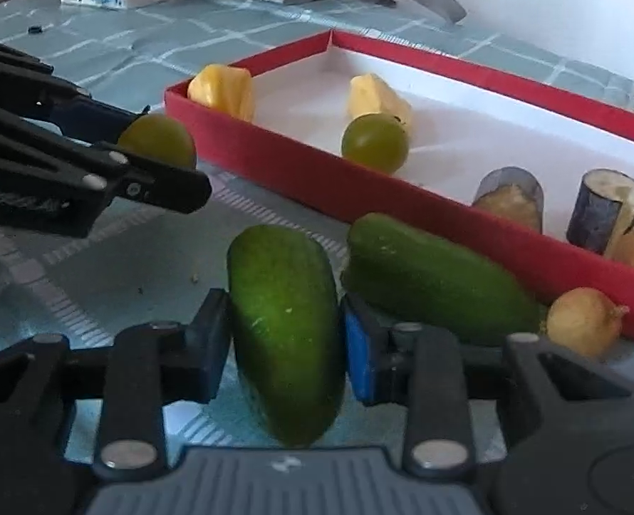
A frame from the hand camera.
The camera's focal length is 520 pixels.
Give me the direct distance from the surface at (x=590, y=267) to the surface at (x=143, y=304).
Around 173 millimetres, point to point.
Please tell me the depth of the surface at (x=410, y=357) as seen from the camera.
About 97 millimetres.
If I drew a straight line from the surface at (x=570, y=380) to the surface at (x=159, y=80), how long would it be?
About 367 millimetres.
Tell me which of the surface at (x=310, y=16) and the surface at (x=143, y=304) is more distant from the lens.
The surface at (x=310, y=16) lies farther out.
